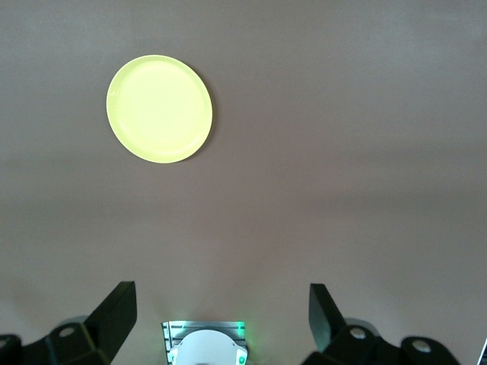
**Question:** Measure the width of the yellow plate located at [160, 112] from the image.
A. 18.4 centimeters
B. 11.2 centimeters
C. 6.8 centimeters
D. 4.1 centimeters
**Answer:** A

